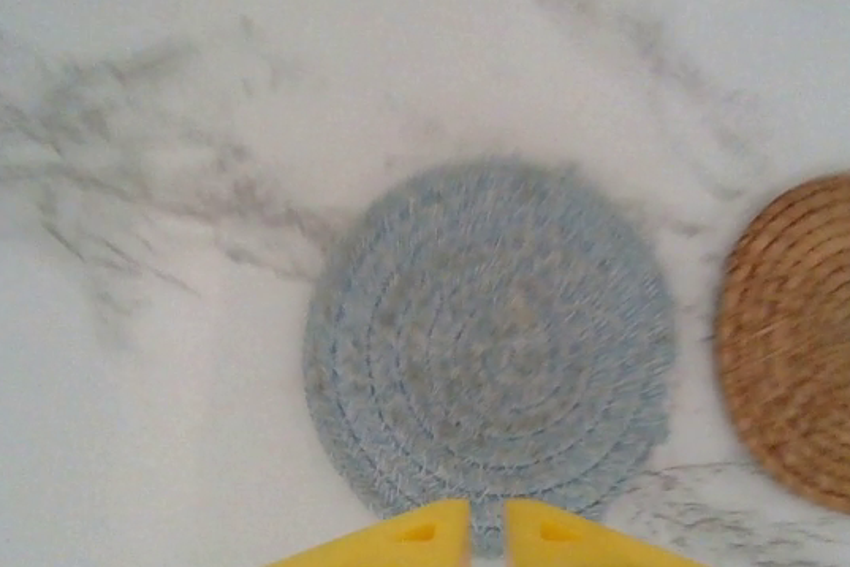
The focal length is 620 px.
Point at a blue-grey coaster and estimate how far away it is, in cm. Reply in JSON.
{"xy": [489, 334], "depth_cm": 16.9}
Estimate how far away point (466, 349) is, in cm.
16.8
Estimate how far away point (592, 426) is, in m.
0.174
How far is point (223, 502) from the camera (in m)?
0.160
